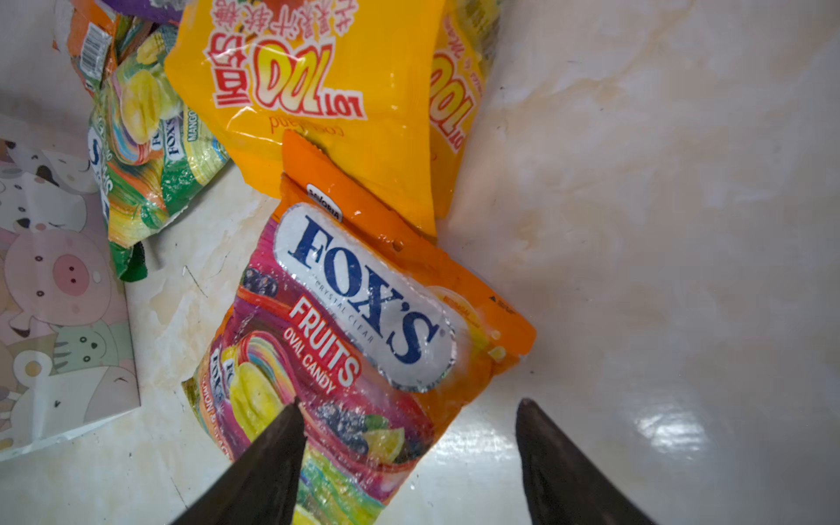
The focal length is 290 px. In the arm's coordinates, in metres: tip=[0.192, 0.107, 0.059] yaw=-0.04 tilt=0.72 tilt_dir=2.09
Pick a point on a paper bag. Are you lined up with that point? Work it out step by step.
Paper bag: pixel (59, 295)
Where the gripper would land if lowered vertically: (423, 399)
Offset right in the picture ≈ -0.261 m
Offset up in the picture ≈ 0.034 m
Picture right, in the arm's axes = (cos(yaw), sin(yaw)) = (cos(-0.04), sin(-0.04)) = (0.999, -0.040)
Picture up, in the arm's axes = (-sin(yaw), cos(yaw)) = (0.040, 0.999)
Move = offset right × picture right + offset up × picture up = -0.261 × (0.999, -0.040) + 0.034 × (0.040, 0.999) = (-0.259, 0.044) m
Target = tip + move = (0.192, 0.107) + (-0.259, 0.044) = (-0.067, 0.151) m
Length of the move = √((-0.259)² + 0.044²) = 0.263 m
Lined up (within 0.02 m)? 0.263 ≥ 0.02, so no
